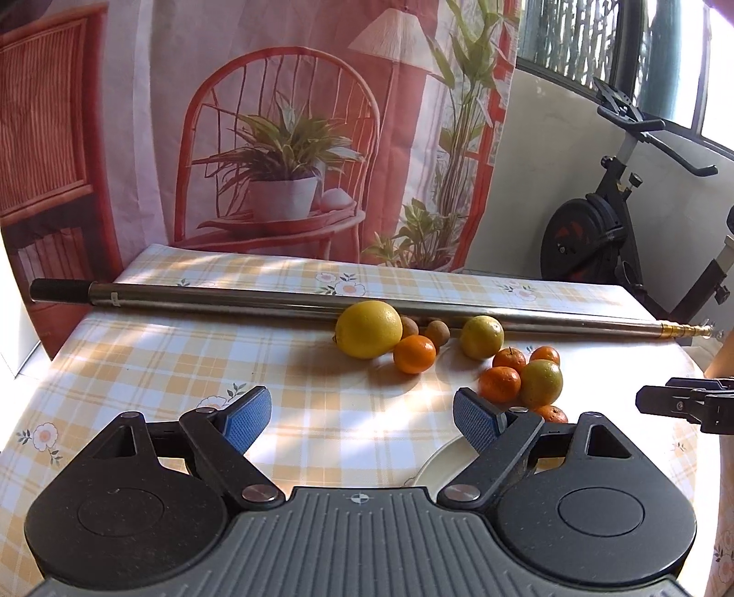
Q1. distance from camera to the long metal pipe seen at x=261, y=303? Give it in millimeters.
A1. The depth is 346 mm.

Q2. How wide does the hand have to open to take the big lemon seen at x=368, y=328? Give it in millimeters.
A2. roughly 62 mm

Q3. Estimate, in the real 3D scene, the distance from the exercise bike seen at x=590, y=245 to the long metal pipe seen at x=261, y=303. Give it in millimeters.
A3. Roughly 1220 mm.

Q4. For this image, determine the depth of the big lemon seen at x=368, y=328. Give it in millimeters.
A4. Close to 302 mm.

